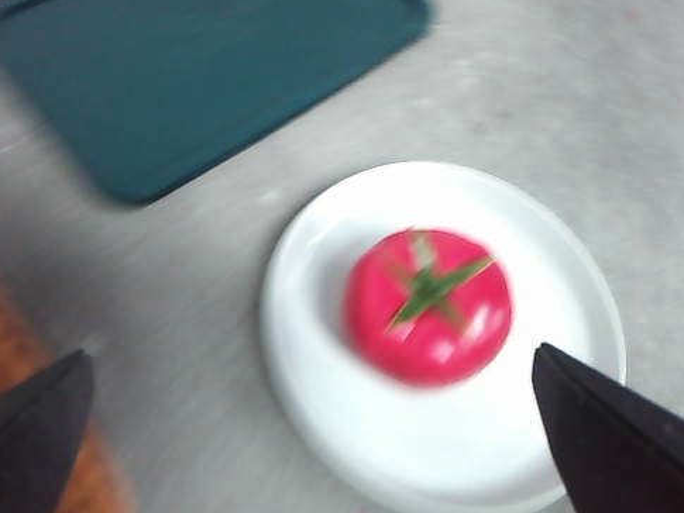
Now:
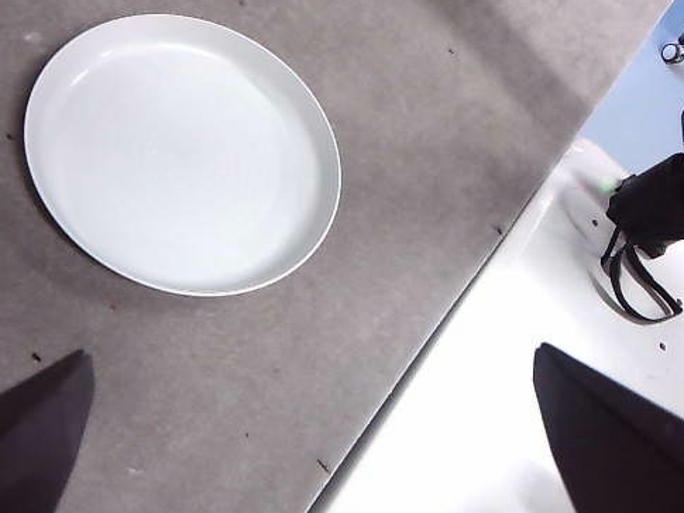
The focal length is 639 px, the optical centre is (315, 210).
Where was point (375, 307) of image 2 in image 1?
out of view
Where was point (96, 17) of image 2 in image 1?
[333, 167]
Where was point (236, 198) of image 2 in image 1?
[491, 377]
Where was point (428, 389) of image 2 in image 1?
out of view
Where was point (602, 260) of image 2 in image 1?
out of view
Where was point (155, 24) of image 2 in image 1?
[393, 173]
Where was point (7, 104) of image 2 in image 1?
[247, 275]
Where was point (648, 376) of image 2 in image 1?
out of view
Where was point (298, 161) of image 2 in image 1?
[562, 325]
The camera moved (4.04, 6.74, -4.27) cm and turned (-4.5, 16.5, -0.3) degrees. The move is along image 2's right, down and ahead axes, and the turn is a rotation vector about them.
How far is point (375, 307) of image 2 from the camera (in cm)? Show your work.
Match in image 1: out of view, so can't triangulate
Depth by eye ≈ 40.7 cm
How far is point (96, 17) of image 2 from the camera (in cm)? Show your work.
Match in image 1: (333, 167)
Lens distortion: small
Without the rotation = (333, 167) rotated by (4.5, -16.5, 0.3) degrees = (145, 113)
Parallax in y = 113 - 17 = 96 px
Pixels from centre = 113 - 210 = -97 px
Depth = (focal length · move down - pixels from centre · move ahead) / parallax = (639 · 6.74 - (-97) · (-4.27)) / 96 = (4306.86 - 414.19) / 96 = 3892.67 / 96 = 40.5 cm
